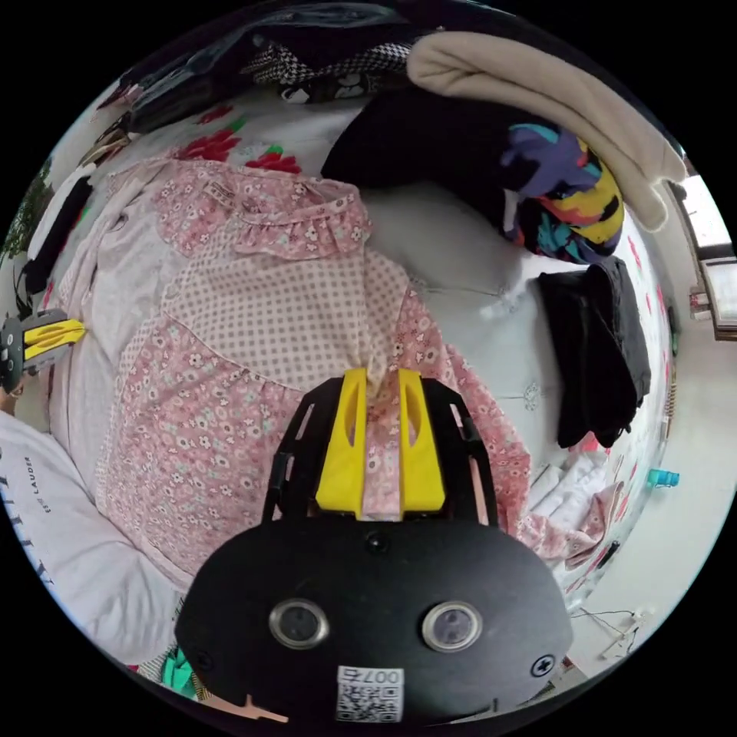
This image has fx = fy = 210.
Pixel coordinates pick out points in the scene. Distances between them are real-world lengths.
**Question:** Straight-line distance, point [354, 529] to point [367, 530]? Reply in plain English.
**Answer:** The straight-line distance between point [354, 529] and point [367, 530] is 3 millimeters.

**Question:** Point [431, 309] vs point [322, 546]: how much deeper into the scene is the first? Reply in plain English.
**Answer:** Taking point [322, 546] as the reference, point [431, 309] is farther away by 124 millimeters.

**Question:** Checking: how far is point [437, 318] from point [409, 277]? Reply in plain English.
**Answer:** distance from point [437, 318] to point [409, 277] is roughly 40 millimeters

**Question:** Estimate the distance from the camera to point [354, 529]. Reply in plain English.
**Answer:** In camera coordinates, point [354, 529] has a depth of 46 millimeters.

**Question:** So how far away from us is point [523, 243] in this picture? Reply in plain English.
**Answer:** From the look of it, point [523, 243] is 157 millimeters from the camera.

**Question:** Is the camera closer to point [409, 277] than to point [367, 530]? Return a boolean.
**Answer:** false

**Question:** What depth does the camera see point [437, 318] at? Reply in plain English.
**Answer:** The distance between the lens and point [437, 318] is 166 millimeters.

